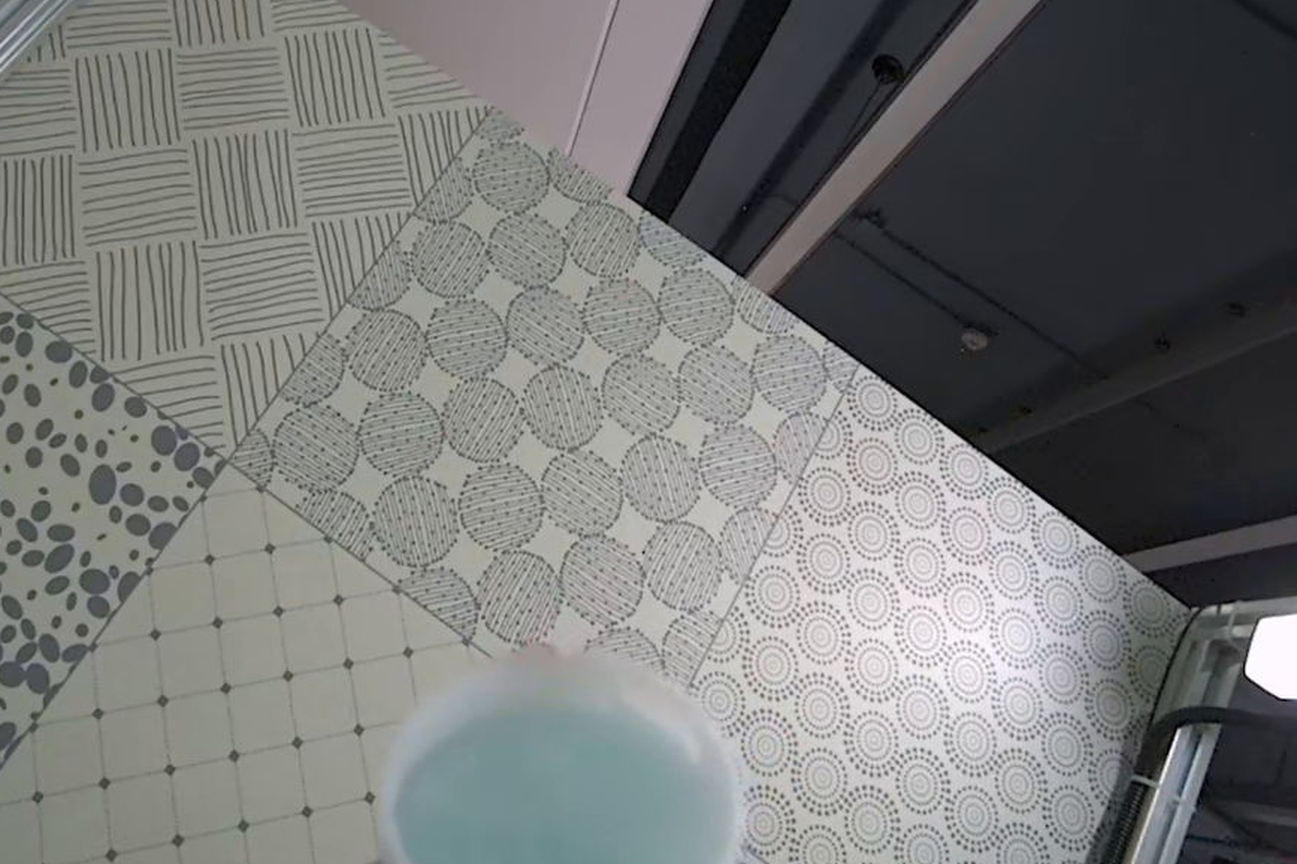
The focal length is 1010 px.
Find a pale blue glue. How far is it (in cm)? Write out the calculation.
Pixel: (555, 810)
Edges: (396, 825), (713, 825)
Size in the image = 713 - 396 = 317 px
Physical size ≈ 2.1 cm
Distance from the camera = focal length * physical size / size in the image = 1010 * 2.1 / 317 = 6.7 cm
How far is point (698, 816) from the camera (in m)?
0.07
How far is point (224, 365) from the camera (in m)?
0.76
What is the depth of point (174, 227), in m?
0.79
